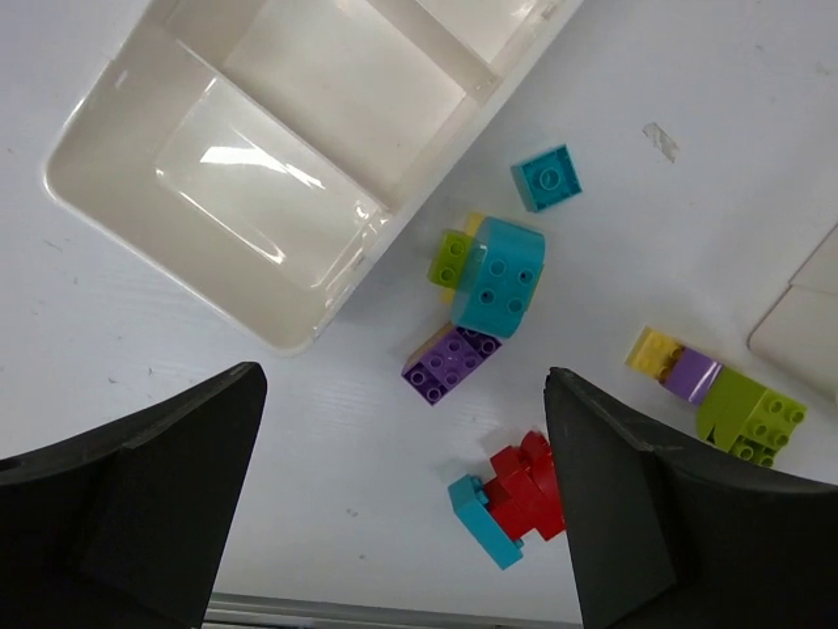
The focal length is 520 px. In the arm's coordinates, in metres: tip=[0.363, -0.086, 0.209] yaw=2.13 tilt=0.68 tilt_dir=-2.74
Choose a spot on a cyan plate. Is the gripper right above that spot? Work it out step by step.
Cyan plate: pixel (486, 523)
Where the gripper would land: (374, 281)
Offset right in the image ≈ 0.076 m
Offset up in the image ≈ -0.169 m
Image right, in the arm's axes = (cos(yaw), sin(yaw)) = (cos(2.13), sin(2.13)) = (-0.531, 0.848)
Image up, in the arm's axes = (-sin(yaw), cos(yaw)) = (-0.848, -0.531)
Move = offset right × image right + offset up × image up = 0.076 × (-0.531, 0.848) + (-0.169) × (-0.848, -0.531) = (0.103, 0.154) m
New position = tip + move = (0.363, -0.086) + (0.103, 0.154) = (0.466, 0.068) m
Distance to move = √(0.103² + 0.154²) = 0.185 m
Lined up (within 0.02 m)? 0.185 ≥ 0.02, so no
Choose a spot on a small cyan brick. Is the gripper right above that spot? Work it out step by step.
Small cyan brick: pixel (546, 177)
Where the gripper would land: (374, 281)
Offset right in the image ≈ 0.108 m
Offset up in the image ≈ 0.067 m
Image right, in the arm's axes = (cos(yaw), sin(yaw)) = (cos(2.13), sin(2.13)) = (-0.531, 0.848)
Image up, in the arm's axes = (-sin(yaw), cos(yaw)) = (-0.848, -0.531)
Move = offset right × image right + offset up × image up = 0.108 × (-0.531, 0.848) + 0.067 × (-0.848, -0.531) = (-0.114, 0.056) m
New position = tip + move = (0.363, -0.086) + (-0.114, 0.056) = (0.249, -0.030) m
Distance to move = √((-0.114)² + 0.056²) = 0.127 m
Lined up (within 0.02 m)? 0.127 ≥ 0.02, so no
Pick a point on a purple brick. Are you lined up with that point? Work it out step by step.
Purple brick: pixel (452, 362)
Where the gripper would land: (374, 281)
Offset right in the image ≈ 0.050 m
Offset up in the image ≈ -0.052 m
Image right, in the arm's axes = (cos(yaw), sin(yaw)) = (cos(2.13), sin(2.13)) = (-0.531, 0.848)
Image up, in the arm's axes = (-sin(yaw), cos(yaw)) = (-0.848, -0.531)
Move = offset right × image right + offset up × image up = 0.050 × (-0.531, 0.848) + (-0.052) × (-0.848, -0.531) = (0.018, 0.070) m
New position = tip + move = (0.363, -0.086) + (0.018, 0.070) = (0.381, -0.016) m
Distance to move = √(0.018² + 0.070²) = 0.072 m
Lined up (within 0.02 m)? 0.072 ≥ 0.02, so no
